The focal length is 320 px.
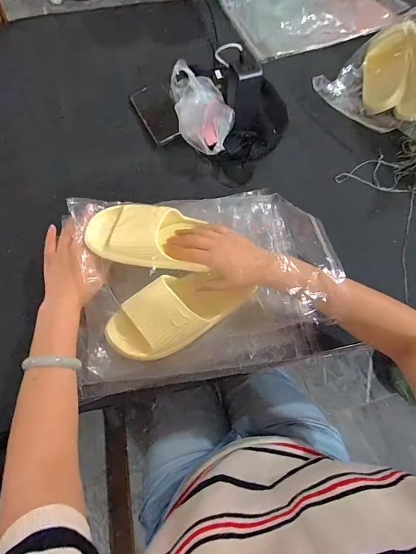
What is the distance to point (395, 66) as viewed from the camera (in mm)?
672

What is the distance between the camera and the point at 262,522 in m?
0.275

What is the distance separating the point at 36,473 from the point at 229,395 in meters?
0.395

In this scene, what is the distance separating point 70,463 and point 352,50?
3.190ft

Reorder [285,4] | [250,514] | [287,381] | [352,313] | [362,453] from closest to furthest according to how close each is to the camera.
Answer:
[250,514] → [352,313] → [287,381] → [285,4] → [362,453]

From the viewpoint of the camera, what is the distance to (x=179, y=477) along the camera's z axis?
22.98 inches

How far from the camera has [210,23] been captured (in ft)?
2.635

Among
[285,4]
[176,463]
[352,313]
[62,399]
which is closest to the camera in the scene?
[62,399]

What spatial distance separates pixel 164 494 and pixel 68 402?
31.3 cm

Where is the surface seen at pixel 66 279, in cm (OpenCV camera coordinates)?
(-20.5, 0.4, 46.5)

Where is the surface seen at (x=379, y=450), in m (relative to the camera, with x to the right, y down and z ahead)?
(0.626, 0.633, 1.164)

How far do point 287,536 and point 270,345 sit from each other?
0.261m

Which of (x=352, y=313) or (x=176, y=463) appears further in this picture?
(x=176, y=463)

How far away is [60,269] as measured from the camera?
473 mm

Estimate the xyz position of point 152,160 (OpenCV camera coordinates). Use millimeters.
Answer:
(-114, -237, 658)

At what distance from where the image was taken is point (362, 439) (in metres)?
1.179

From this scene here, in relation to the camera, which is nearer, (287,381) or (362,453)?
(287,381)

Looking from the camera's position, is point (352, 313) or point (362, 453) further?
point (362, 453)

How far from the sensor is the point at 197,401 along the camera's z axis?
63.6 centimetres

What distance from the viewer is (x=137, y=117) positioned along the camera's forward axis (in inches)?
27.18

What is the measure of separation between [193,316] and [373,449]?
3.625 feet

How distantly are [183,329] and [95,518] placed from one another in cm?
100.1

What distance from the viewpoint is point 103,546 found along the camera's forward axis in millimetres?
1037
